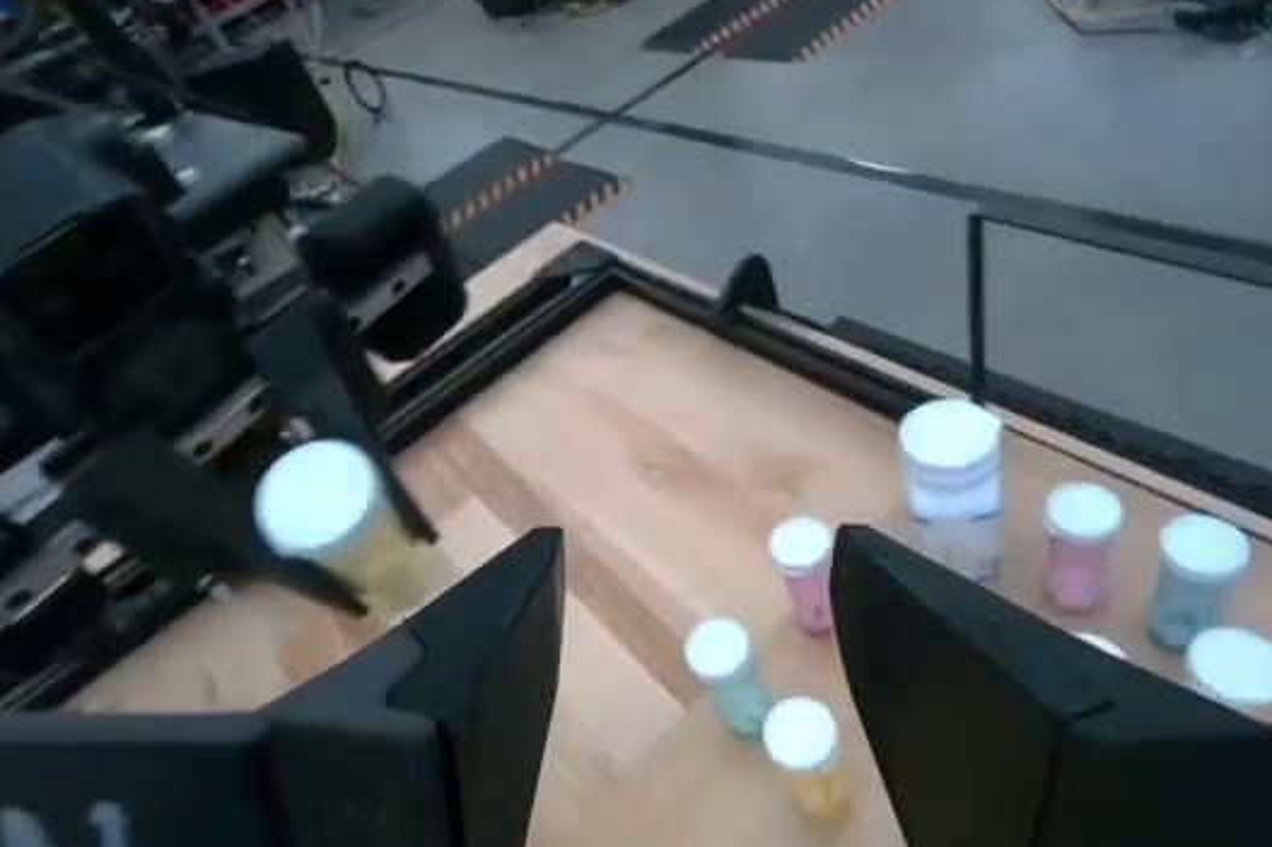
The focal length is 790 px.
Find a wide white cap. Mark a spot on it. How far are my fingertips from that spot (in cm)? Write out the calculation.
Where the fingertips would meet: at (703, 559), depth ≈ 10.9 cm
Wide white cap: at (802, 725), depth ≈ 28.6 cm
Ahead = object depth − fingertip depth = 28.6 − 10.9 = 17.7 cm
Right of the fingertips ≈ 5.3 cm
Down from the fingertips ≈ 9.1 cm
Distance = √(ahead² + right² + down²) = √(17.7² + 5.3² + 9.1²) = 20.6 cm
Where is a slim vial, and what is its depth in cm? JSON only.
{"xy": [1205, 546], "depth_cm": 28.6}
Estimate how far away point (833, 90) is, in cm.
283.1
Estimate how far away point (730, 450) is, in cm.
54.5
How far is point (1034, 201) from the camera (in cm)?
201.7
